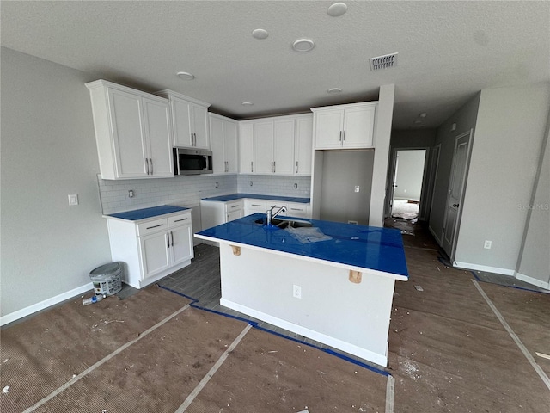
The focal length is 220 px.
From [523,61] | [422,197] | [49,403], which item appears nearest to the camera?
[49,403]

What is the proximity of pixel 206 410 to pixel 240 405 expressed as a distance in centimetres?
22

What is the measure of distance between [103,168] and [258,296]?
246cm

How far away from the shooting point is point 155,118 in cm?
303

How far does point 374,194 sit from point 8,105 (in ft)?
13.5

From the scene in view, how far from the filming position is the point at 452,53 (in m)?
2.09

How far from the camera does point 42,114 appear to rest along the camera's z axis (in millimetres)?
2305

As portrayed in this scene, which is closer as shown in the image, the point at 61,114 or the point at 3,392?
the point at 3,392

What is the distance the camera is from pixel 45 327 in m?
2.15

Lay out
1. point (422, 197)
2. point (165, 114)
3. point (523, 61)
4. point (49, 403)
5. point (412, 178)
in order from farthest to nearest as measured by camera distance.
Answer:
1. point (412, 178)
2. point (422, 197)
3. point (165, 114)
4. point (523, 61)
5. point (49, 403)

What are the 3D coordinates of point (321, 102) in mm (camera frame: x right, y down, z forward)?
(790, -1747, 3719)

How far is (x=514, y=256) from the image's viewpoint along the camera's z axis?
3.17 meters

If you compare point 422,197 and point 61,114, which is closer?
point 61,114

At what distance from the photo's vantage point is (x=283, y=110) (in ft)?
14.2

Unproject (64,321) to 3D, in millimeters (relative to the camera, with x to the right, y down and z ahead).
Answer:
(-2135, 1166, 2240)

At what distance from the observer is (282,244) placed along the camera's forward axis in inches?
73.4

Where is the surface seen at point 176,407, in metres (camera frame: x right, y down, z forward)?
(-0.65, 1.32, 1.45)

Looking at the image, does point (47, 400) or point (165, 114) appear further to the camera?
point (165, 114)

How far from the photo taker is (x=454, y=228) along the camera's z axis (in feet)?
12.0

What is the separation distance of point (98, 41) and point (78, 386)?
278 centimetres

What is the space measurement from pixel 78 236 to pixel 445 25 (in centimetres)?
418

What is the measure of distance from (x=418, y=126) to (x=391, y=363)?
18.7 feet

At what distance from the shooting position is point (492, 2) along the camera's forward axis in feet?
4.75
